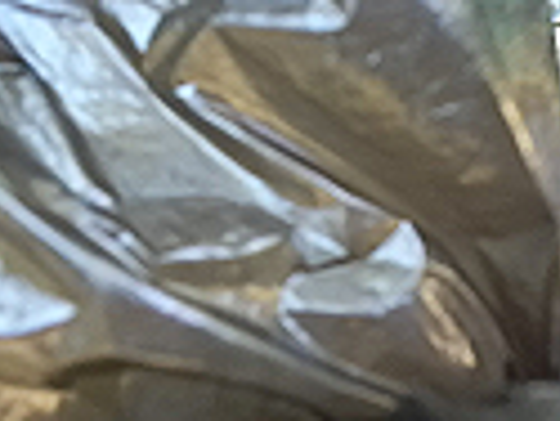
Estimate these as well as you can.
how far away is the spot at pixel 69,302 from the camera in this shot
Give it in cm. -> 11.0
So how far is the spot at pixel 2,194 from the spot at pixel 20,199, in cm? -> 0.4
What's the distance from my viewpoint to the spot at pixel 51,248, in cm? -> 11.3
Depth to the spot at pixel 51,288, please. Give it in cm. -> 11.0
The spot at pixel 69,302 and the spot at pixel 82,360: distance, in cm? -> 1.6
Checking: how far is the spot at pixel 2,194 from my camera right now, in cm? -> 11.2
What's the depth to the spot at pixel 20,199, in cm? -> 11.4
